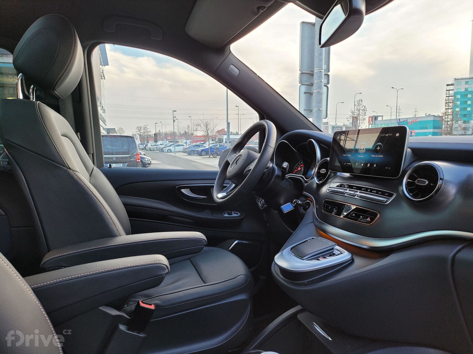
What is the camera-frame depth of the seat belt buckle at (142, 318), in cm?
94.0
